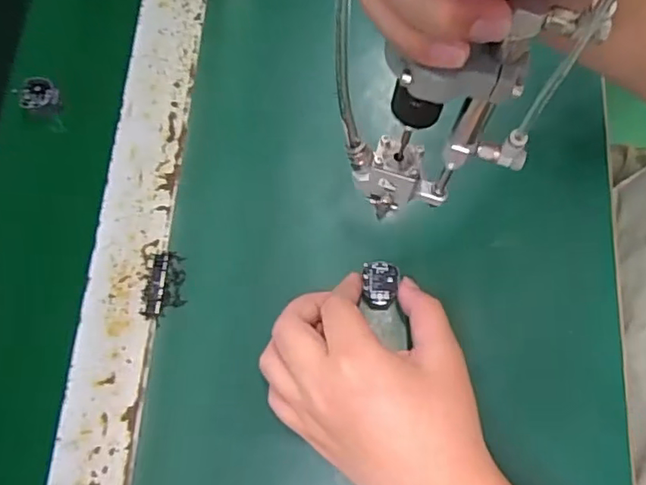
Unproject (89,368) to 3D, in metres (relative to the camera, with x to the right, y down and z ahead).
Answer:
(-0.146, 0.080, 0.359)

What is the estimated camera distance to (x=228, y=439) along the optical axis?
0.348 metres

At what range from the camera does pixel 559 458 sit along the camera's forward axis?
31.6cm

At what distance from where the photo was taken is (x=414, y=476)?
0.272 m

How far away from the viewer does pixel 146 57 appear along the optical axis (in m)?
0.429

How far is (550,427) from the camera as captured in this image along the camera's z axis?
12.87 inches

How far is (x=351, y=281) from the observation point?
0.343 metres

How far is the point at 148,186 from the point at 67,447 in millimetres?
174

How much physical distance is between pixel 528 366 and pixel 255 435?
17.6cm

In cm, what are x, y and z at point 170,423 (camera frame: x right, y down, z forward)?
(-9.3, 11.2, 34.8)

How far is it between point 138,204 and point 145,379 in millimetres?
118

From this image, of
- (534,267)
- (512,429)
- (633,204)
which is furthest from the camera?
(633,204)

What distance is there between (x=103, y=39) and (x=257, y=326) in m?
0.439

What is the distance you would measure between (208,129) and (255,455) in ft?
0.738

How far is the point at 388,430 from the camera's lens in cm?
27.7

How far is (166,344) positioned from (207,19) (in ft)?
0.803

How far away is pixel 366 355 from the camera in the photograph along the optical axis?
286mm

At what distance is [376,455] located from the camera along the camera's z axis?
0.281 m

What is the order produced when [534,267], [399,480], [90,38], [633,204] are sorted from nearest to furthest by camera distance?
[399,480], [534,267], [633,204], [90,38]

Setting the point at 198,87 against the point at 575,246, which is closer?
the point at 575,246

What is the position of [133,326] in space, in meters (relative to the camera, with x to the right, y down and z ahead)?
(-0.121, 0.054, 0.365)

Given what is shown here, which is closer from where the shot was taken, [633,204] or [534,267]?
[534,267]

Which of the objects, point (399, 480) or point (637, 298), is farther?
point (637, 298)
